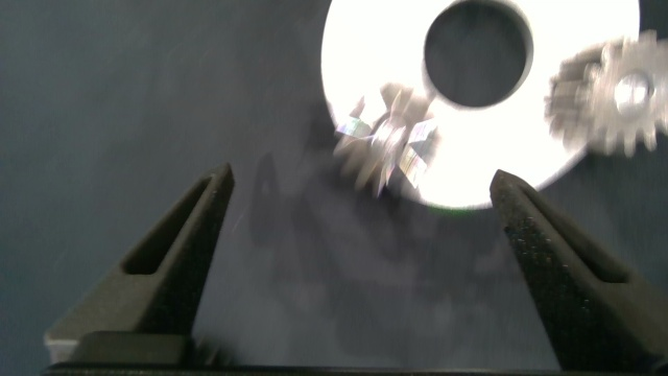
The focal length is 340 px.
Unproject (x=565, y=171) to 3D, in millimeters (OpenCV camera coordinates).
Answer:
(119, -8, 172)

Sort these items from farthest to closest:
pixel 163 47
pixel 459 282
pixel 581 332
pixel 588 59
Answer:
pixel 459 282, pixel 163 47, pixel 588 59, pixel 581 332

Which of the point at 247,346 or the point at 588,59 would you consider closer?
the point at 588,59

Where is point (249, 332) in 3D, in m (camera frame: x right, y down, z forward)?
(-0.051, 0.089, 0.206)

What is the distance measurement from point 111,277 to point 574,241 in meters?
0.114

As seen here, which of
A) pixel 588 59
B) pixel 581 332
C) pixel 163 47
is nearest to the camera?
pixel 581 332

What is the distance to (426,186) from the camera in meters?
0.169

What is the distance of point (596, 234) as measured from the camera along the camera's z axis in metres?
0.181

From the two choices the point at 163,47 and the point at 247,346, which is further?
the point at 247,346

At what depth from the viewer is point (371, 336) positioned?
202 mm

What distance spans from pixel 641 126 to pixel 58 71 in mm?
276

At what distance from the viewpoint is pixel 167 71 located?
0.566 feet

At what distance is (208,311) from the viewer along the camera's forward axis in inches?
8.03

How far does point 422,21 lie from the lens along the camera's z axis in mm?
155

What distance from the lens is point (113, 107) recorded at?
0.585ft

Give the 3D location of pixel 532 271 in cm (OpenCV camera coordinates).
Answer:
(5.8, 2.4, 9.8)

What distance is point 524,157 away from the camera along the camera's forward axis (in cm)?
16.2

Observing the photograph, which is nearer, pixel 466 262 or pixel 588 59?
pixel 588 59

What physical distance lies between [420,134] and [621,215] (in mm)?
120

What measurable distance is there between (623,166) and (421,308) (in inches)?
5.08

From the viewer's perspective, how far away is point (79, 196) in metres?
0.192

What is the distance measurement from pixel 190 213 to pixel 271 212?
0.092 metres

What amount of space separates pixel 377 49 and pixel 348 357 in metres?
0.176
